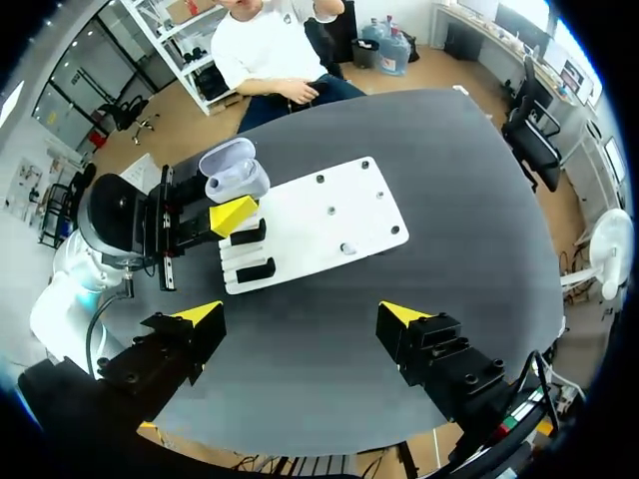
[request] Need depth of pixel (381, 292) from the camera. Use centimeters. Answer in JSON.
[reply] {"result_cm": 28.1}
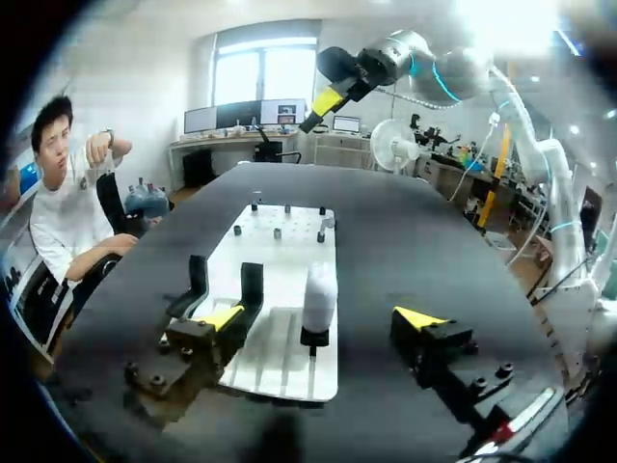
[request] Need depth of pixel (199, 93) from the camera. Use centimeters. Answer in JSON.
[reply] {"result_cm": 215.0}
